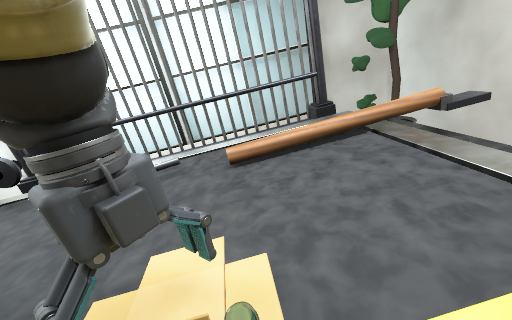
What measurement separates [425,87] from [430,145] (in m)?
2.864

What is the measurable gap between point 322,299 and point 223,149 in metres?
0.684

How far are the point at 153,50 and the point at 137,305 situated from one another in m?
2.971

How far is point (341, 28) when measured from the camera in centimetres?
295.2

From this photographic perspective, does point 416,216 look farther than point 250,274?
Yes

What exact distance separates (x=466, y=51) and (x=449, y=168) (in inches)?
103.77

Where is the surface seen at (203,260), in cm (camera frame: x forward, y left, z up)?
(35.6, 8.2, -15.7)

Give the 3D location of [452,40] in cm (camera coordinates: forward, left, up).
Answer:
(229.6, -198.3, 120.6)

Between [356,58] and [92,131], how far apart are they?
2295mm

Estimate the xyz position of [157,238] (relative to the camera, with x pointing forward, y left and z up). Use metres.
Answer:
(0.442, 0.191, -0.152)

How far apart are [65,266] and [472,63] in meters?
3.145

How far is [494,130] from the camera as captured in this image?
2.134m

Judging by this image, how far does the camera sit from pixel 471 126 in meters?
2.332

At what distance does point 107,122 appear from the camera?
0.178 meters

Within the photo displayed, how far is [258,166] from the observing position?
25.82 inches

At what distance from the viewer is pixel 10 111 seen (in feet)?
0.452

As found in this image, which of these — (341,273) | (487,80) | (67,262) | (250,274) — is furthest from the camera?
(487,80)

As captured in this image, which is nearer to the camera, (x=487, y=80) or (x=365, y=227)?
(x=365, y=227)

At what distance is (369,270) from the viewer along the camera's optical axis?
0.282 meters

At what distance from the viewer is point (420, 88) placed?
2818mm

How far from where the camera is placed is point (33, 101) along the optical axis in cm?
13.7

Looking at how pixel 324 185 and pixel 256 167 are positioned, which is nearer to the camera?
pixel 324 185

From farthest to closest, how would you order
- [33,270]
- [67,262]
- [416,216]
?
[33,270]
[416,216]
[67,262]
